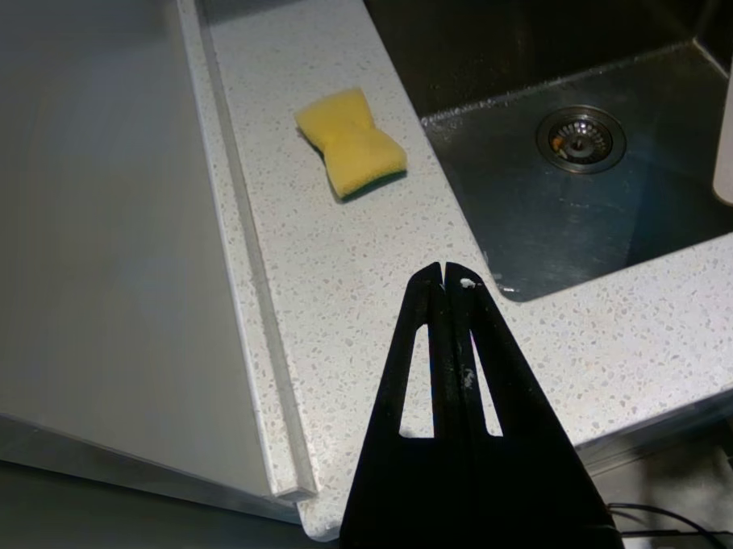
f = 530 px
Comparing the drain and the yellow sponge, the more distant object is the drain.
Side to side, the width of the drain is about 11.5 cm.
